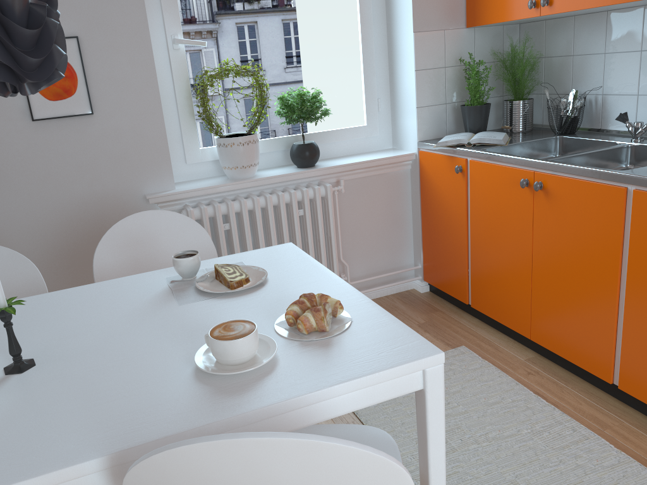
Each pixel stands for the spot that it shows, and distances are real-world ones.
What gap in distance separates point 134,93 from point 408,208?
5.16ft

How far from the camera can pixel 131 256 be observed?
193 cm

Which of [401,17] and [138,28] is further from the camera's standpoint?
[401,17]

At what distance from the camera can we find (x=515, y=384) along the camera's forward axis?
2.24 metres

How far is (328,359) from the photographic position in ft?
3.46

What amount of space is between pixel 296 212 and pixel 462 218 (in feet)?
2.66

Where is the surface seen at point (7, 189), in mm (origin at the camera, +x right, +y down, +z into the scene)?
(-1278, -199, 2394)

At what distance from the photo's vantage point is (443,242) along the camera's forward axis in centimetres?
294

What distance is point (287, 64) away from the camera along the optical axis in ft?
9.46

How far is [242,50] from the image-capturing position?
9.13ft

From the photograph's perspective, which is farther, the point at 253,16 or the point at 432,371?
the point at 253,16

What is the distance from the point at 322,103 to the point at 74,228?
140 cm

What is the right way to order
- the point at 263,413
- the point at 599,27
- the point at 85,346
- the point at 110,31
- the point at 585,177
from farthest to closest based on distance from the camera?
the point at 599,27
the point at 110,31
the point at 585,177
the point at 85,346
the point at 263,413

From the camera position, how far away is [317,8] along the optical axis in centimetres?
287

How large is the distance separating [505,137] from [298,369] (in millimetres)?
2056

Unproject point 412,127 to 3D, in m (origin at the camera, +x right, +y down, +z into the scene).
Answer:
(0.57, -0.58, 3.00)

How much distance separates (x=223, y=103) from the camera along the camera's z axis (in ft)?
9.22

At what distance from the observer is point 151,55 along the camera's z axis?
2.48 m

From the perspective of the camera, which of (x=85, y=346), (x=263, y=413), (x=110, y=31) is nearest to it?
(x=263, y=413)

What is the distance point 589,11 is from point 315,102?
1.29m

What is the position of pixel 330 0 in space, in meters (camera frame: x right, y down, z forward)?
(0.12, -1.21, 2.89)

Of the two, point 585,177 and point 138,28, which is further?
point 138,28

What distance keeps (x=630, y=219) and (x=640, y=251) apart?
0.35ft
